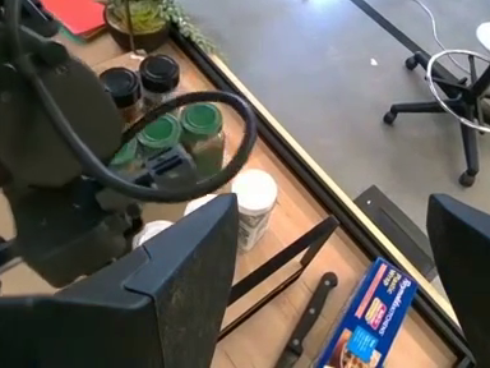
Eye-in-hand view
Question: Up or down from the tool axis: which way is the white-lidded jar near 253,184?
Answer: You'd move down.

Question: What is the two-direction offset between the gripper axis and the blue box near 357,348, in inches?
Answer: The sideways and vertical offset from the gripper's axis to the blue box near 357,348 is 2.1 in to the right and 11.8 in down.

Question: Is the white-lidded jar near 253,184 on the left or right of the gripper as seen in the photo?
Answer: Pretty sure it's left.

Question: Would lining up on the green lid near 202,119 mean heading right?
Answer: No.

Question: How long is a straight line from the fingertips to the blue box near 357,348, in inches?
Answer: Looks like 15.0 in.

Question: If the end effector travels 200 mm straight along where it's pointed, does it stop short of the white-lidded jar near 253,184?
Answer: Yes.

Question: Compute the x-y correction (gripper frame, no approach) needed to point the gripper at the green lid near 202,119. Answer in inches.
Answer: Shift 4.4 in to the left and 3.1 in down.

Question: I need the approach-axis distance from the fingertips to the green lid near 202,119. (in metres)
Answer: The green lid near 202,119: 0.323 m.

